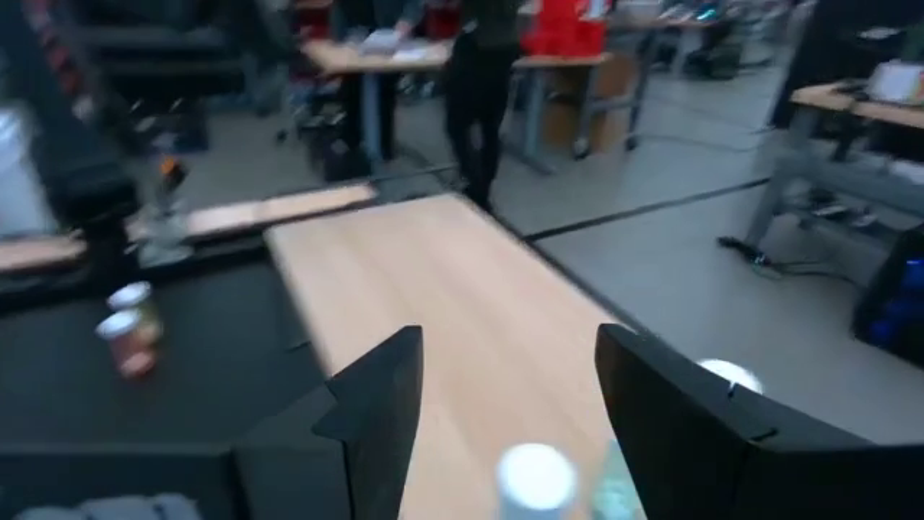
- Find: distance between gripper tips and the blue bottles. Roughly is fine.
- 3 in
